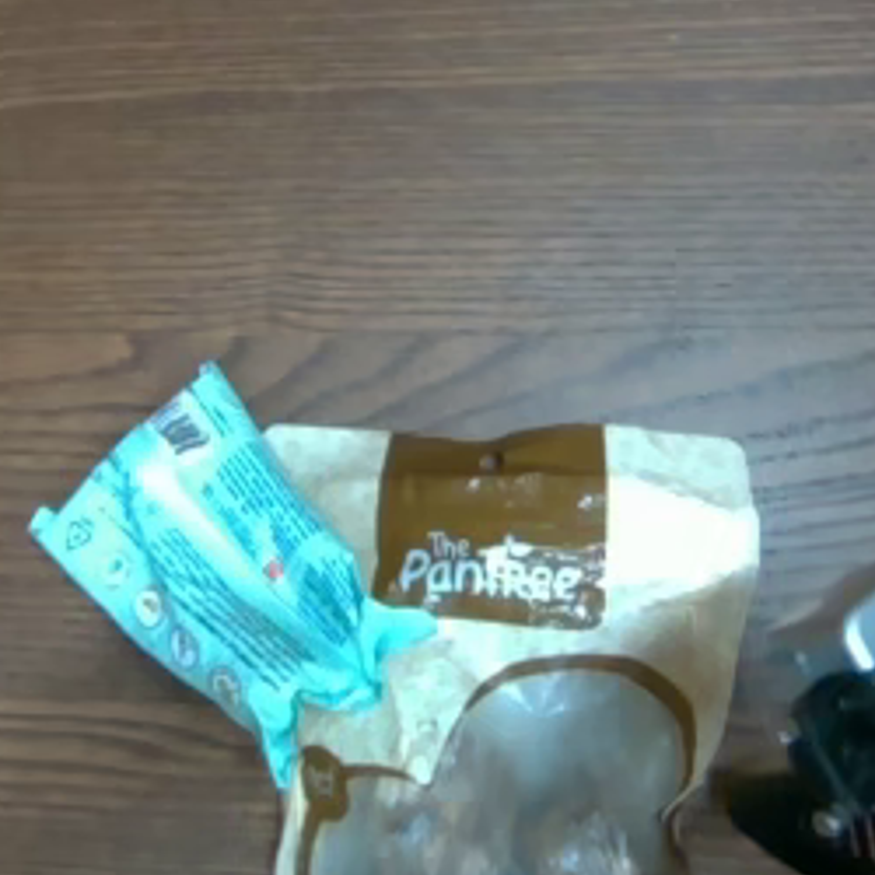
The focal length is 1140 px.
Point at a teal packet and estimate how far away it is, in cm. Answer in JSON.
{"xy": [187, 533], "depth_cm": 33.7}
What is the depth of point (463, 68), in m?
0.397
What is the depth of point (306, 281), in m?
0.388
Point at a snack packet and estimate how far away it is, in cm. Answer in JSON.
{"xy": [484, 796], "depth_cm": 32.3}
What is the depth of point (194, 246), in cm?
39.4
